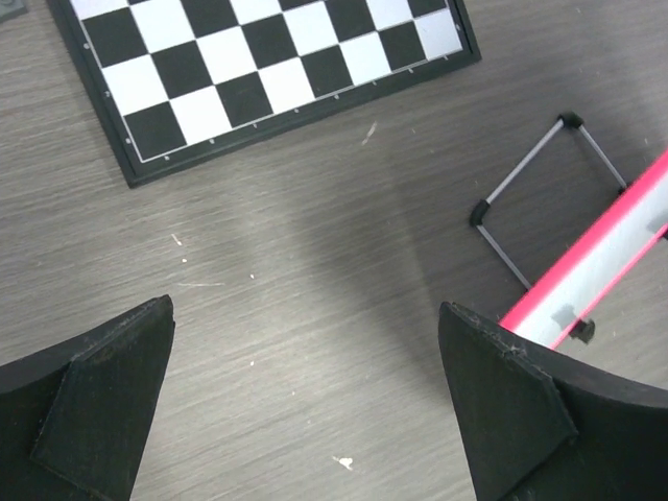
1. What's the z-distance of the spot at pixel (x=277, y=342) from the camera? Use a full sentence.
The camera is separated from the spot at pixel (x=277, y=342) by 0.380 metres.
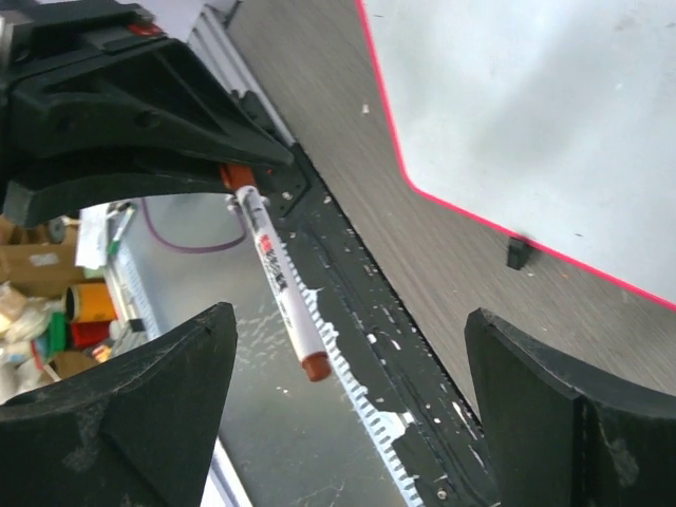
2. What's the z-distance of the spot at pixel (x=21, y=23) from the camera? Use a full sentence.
The camera is separated from the spot at pixel (x=21, y=23) by 0.155 metres.
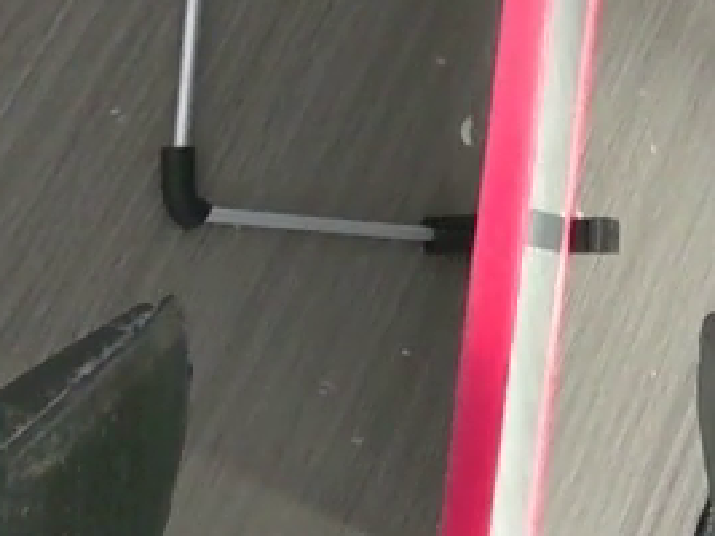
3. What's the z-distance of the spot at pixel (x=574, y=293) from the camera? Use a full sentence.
The camera is separated from the spot at pixel (x=574, y=293) by 0.450 metres.
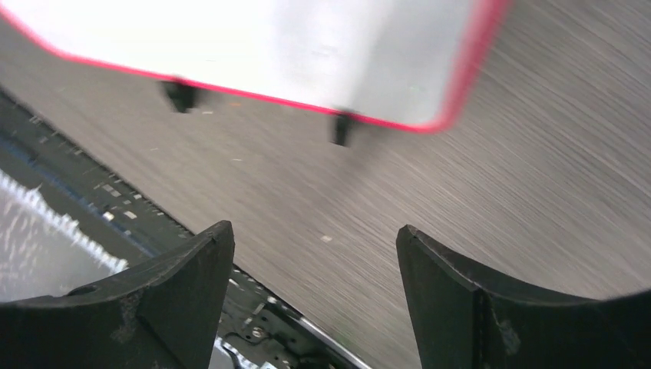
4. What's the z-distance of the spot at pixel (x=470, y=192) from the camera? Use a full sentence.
The camera is separated from the spot at pixel (x=470, y=192) by 0.261 metres.
